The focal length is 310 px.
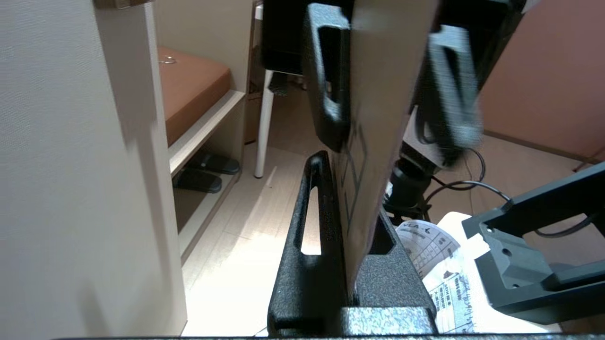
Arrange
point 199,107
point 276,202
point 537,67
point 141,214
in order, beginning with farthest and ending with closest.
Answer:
1. point 537,67
2. point 276,202
3. point 199,107
4. point 141,214

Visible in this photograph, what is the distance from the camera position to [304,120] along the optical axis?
1778 millimetres

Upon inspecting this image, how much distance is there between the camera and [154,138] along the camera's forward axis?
1.488 feet

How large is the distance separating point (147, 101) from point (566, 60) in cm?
242.3

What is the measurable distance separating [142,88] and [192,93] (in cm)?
54.8

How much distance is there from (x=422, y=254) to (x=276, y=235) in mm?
883

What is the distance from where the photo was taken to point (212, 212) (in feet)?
3.757

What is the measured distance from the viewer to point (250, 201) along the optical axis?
1.263m

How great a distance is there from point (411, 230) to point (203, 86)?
0.825 m

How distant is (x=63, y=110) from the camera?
0.287 meters

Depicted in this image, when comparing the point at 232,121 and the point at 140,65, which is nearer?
the point at 140,65

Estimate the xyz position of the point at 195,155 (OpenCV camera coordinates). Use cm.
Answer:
(-43.8, -7.8, 126.2)

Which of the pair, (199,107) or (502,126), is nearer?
(199,107)

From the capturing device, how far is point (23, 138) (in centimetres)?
25.7

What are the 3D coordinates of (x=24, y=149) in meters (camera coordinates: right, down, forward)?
(-0.237, -0.021, 0.260)

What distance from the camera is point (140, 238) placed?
503 millimetres

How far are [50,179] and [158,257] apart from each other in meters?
0.332

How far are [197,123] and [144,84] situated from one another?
0.567 meters

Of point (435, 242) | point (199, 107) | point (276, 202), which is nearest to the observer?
point (435, 242)

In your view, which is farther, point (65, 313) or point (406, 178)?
point (406, 178)

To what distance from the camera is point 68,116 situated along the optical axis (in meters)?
0.295

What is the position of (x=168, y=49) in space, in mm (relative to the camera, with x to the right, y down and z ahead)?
(-465, -433, 1065)

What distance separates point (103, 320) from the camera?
44.8 cm
